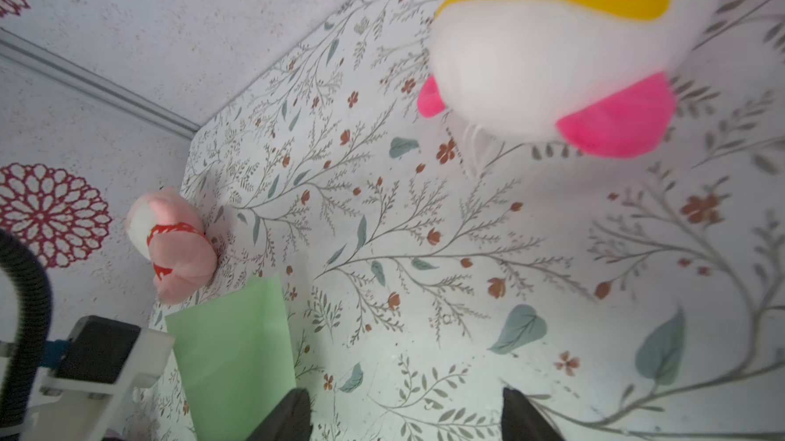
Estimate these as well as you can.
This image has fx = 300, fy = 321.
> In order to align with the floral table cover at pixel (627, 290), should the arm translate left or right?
Right.
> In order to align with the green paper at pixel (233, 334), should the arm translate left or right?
Left.
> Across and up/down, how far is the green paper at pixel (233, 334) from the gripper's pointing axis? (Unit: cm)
Left by 12.9 centimetres; down by 7.5 centimetres.
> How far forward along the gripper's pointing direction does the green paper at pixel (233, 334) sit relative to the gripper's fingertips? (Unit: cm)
Around 11.0 centimetres.
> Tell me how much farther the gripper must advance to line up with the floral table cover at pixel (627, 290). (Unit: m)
Around 0.051 metres.
